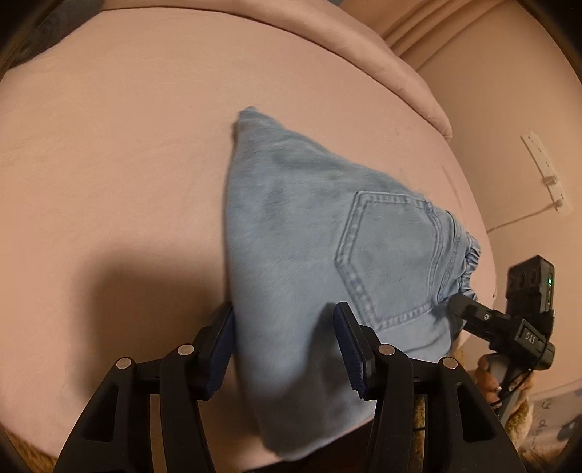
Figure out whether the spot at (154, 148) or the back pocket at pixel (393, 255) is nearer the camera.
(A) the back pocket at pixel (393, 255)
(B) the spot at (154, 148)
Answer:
(B) the spot at (154, 148)
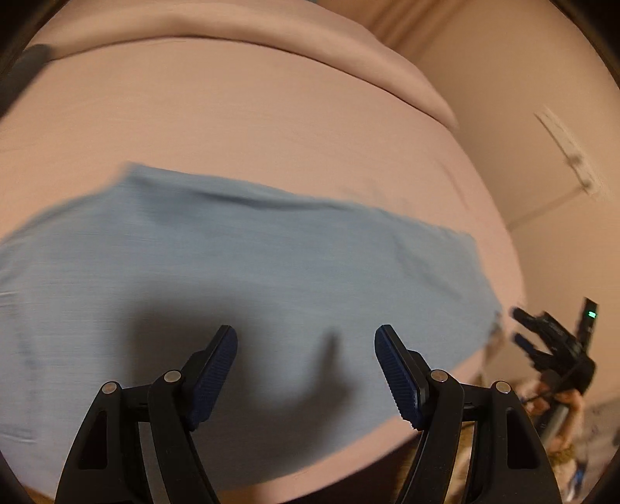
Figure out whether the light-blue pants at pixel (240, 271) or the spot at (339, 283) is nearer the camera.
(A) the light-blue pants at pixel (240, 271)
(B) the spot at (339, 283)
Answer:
(A) the light-blue pants at pixel (240, 271)
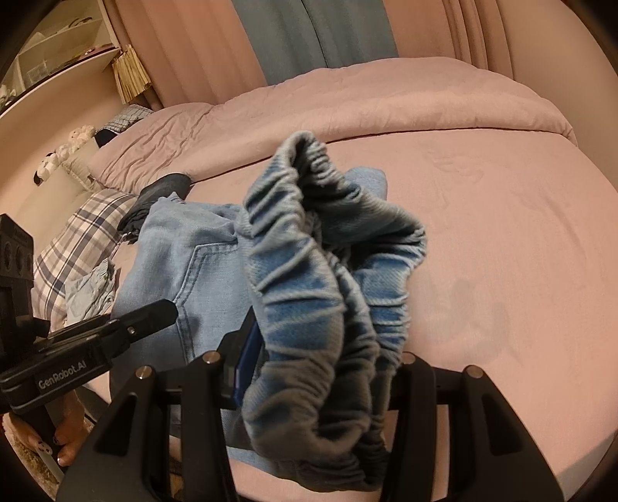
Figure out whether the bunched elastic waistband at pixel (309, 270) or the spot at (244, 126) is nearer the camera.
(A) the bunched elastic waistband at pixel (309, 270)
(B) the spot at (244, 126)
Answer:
(A) the bunched elastic waistband at pixel (309, 270)
